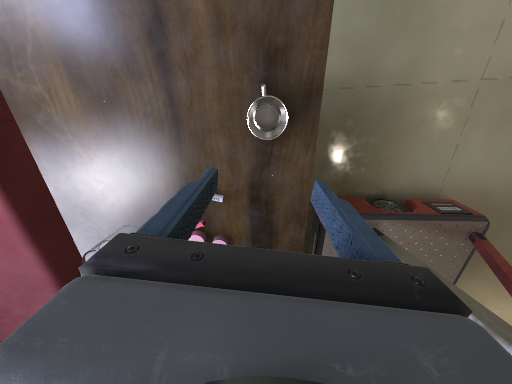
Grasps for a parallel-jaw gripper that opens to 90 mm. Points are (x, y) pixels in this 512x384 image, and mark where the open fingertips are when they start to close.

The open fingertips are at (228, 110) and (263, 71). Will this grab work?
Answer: No

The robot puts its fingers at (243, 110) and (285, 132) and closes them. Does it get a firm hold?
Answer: Yes

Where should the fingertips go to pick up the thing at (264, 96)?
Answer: [[244, 127], [290, 104]]

